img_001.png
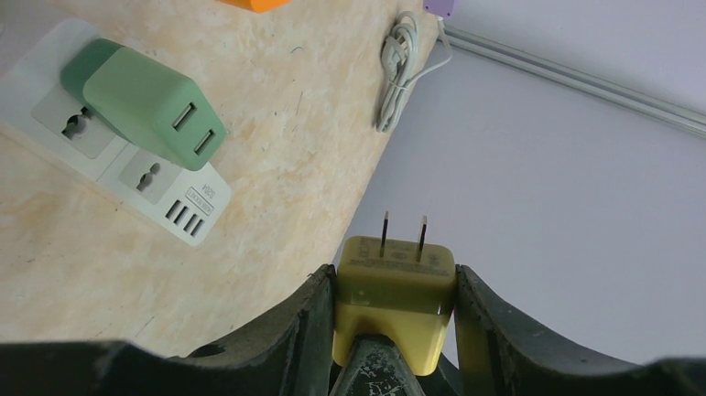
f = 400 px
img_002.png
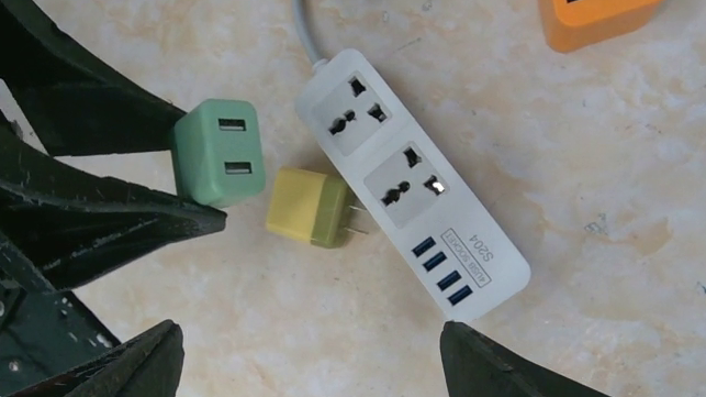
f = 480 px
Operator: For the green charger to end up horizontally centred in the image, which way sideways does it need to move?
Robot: Right.
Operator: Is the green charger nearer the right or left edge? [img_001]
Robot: Left.
